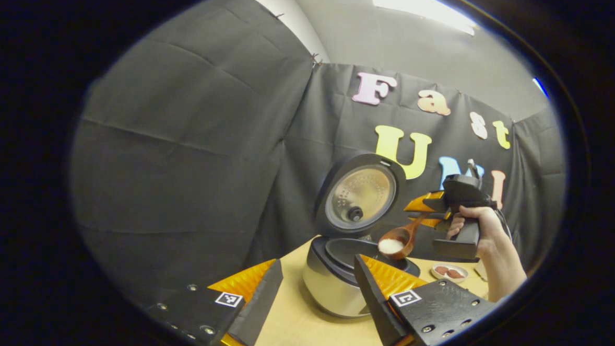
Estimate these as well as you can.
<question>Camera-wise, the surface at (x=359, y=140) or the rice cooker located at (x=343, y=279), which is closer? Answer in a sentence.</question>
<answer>When the surface at (x=359, y=140) and the rice cooker located at (x=343, y=279) are compared by distance to the camera, the closer is the rice cooker located at (x=343, y=279).</answer>
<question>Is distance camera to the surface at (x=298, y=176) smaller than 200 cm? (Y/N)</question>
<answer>Y</answer>
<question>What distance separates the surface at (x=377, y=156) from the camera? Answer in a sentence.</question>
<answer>The picture puts the surface at (x=377, y=156) at a depth of 36.8 cm.</answer>
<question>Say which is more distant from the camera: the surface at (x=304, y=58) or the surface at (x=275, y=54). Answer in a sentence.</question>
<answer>Out of the surface at (x=304, y=58) and the surface at (x=275, y=54), the one further from the camera is the surface at (x=304, y=58).</answer>
